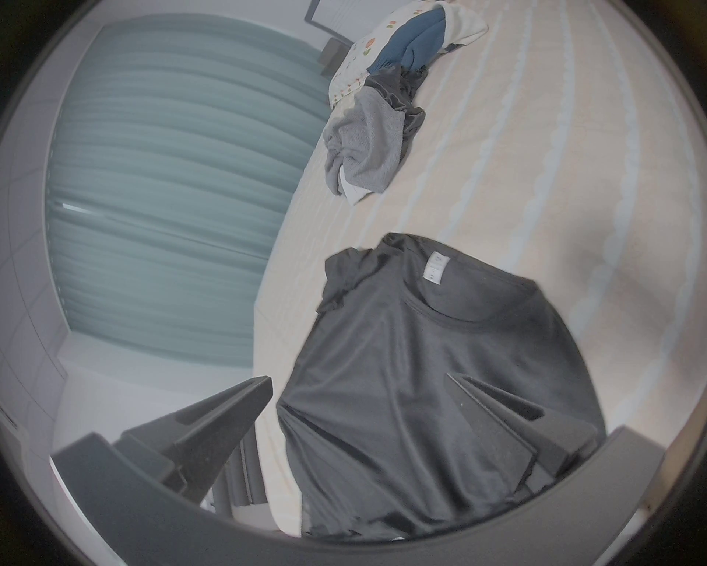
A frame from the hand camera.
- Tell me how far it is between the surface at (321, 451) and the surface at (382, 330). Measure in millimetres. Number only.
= 276
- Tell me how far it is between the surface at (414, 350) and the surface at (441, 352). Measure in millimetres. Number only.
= 30
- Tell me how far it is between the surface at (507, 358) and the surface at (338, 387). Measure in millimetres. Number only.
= 247
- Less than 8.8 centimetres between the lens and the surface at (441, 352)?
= no
